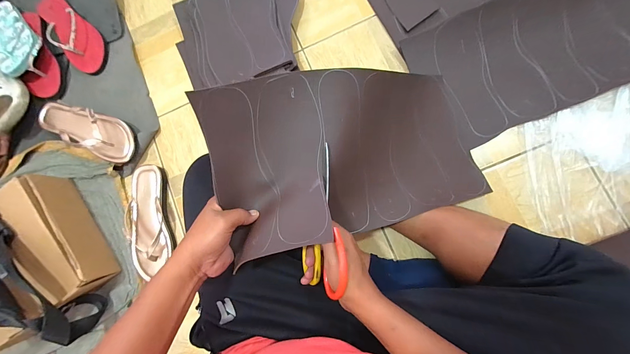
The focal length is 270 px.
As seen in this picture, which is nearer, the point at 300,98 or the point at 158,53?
the point at 300,98

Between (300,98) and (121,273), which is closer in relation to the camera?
(300,98)

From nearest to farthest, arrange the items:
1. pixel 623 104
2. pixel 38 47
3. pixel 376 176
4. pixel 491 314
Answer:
pixel 491 314, pixel 376 176, pixel 623 104, pixel 38 47

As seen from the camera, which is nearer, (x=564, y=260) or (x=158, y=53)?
(x=564, y=260)

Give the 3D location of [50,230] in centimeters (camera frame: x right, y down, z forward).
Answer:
(-52.2, 10.6, 53.2)

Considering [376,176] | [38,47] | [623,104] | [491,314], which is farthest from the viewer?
[38,47]

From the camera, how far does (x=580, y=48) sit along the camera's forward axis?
540 mm

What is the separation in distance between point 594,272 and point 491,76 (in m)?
0.390

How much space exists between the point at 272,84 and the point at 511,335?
18.12 inches

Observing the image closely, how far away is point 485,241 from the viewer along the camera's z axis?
0.403 m

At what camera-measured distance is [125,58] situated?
668mm

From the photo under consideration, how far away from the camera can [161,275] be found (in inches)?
12.17

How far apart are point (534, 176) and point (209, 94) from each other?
0.594 m

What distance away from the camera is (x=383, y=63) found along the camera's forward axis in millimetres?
584

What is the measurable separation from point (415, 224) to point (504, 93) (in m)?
0.338

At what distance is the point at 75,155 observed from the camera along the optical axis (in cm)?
64.5

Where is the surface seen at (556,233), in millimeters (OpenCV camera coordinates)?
(446, 105, 499)

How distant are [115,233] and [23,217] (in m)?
0.152

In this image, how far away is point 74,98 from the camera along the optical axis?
26.23 inches

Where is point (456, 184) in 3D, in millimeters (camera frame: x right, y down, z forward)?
(264, 13, 501)

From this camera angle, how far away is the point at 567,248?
0.378 metres

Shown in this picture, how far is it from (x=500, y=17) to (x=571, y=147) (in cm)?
29.3

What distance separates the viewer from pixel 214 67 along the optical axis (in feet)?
1.912
